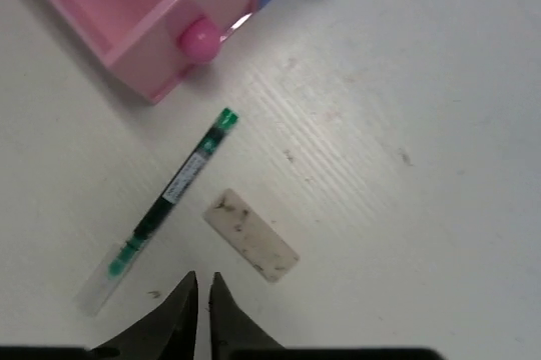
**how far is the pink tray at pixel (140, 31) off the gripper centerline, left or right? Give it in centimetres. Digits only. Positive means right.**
-2.3

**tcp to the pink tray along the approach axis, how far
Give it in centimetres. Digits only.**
6.3

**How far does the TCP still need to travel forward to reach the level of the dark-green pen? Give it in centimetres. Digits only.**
6.7

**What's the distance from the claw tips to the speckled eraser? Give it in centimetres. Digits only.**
7.3

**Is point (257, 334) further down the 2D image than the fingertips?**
yes

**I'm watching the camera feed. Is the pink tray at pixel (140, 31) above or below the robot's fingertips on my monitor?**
above

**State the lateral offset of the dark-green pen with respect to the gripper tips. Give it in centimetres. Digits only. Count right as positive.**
-2.6

